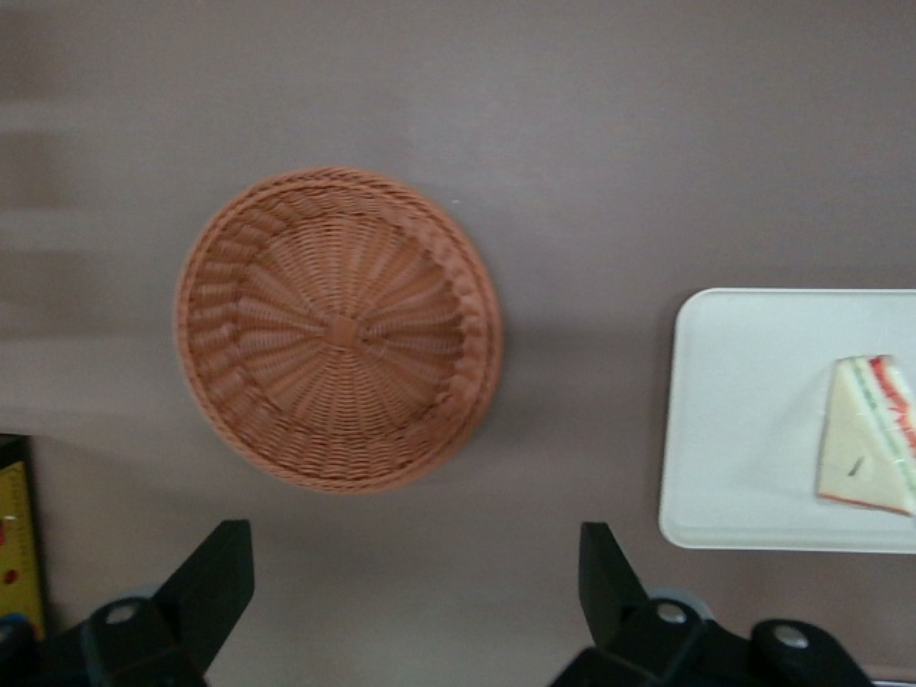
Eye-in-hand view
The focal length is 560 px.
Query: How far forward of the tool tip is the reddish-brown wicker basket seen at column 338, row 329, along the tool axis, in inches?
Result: 14.7 inches.
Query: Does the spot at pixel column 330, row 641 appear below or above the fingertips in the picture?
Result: Below.
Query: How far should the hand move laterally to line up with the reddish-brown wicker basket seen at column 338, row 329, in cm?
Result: 10.3 centimeters to the left.
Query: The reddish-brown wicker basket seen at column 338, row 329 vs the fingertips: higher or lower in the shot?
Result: Higher.
